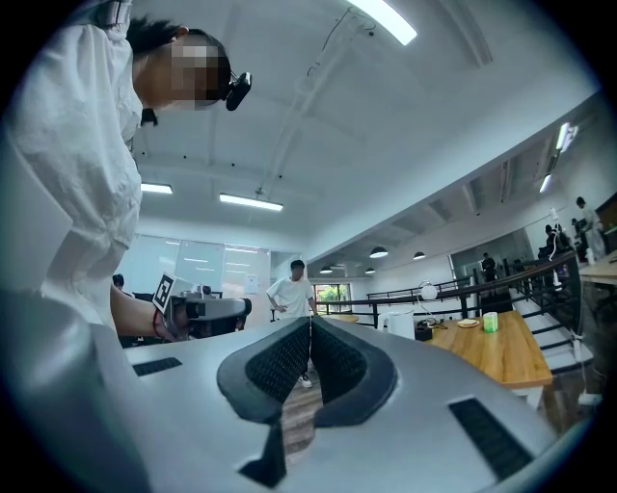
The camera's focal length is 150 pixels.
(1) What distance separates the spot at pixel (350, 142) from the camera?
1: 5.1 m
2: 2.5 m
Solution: 2
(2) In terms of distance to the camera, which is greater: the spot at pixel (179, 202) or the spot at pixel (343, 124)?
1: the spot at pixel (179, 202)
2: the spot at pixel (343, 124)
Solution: 1
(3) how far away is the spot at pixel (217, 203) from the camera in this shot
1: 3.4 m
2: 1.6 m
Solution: 1
